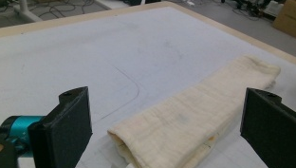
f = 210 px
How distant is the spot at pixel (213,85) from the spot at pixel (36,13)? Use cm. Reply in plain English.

Estimated: 204.3 cm.

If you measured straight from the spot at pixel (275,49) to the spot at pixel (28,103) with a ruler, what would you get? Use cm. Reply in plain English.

My estimate is 54.2 cm.

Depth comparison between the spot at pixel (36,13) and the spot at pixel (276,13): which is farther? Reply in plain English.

That would be the spot at pixel (276,13).

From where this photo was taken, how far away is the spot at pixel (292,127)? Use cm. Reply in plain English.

Maybe 7.0 cm.

